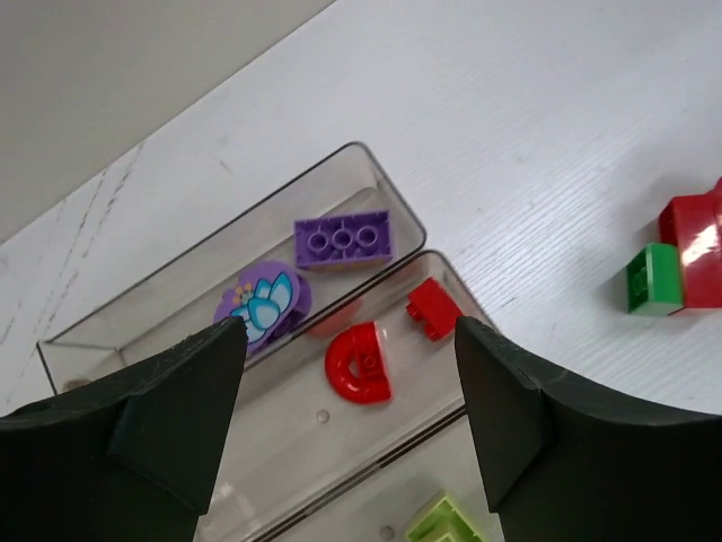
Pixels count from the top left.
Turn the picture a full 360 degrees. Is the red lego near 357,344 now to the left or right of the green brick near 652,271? left
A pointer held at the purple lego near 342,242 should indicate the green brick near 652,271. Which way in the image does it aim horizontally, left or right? right
